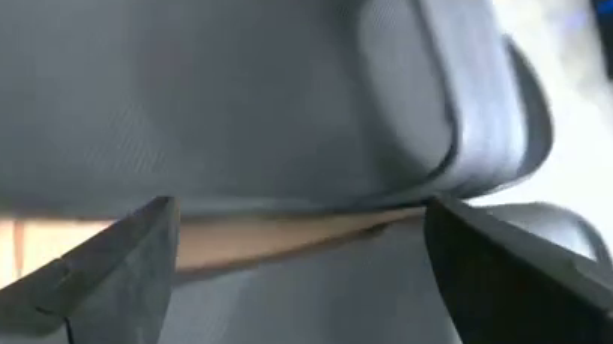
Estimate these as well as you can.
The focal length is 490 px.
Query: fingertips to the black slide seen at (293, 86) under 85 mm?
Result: Yep
